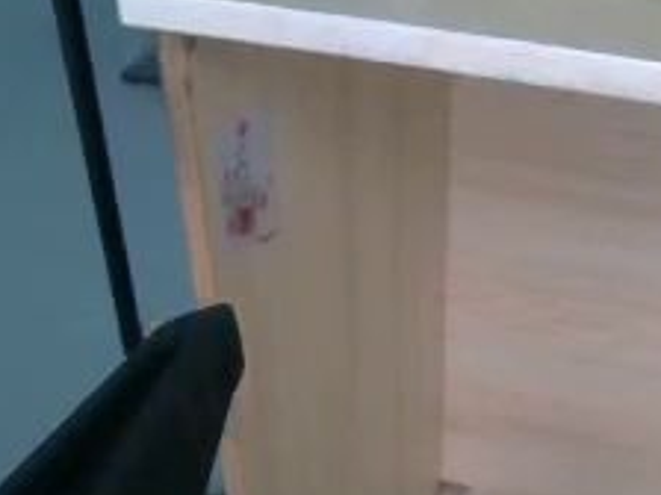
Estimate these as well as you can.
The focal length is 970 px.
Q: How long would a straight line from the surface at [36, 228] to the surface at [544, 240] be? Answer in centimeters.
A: 147.4 cm
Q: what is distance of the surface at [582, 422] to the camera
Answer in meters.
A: 1.075 m
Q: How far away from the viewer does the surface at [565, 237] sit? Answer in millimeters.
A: 968 mm
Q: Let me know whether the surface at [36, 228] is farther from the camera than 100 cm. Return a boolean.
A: True
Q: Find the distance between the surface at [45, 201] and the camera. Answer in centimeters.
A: 228.6 cm
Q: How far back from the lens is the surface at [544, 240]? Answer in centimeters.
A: 97.6 cm
